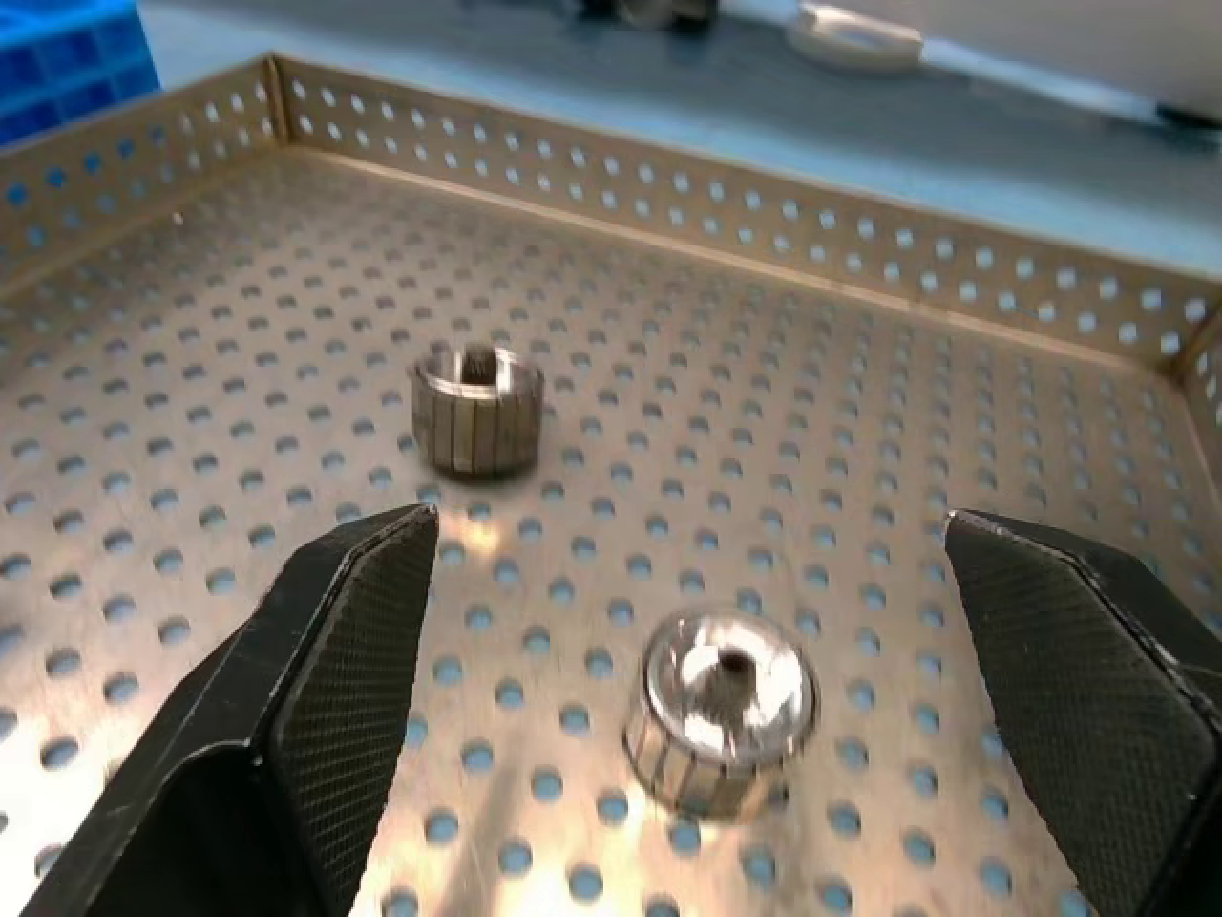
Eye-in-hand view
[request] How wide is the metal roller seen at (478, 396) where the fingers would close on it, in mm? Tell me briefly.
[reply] I'd estimate 34 mm.
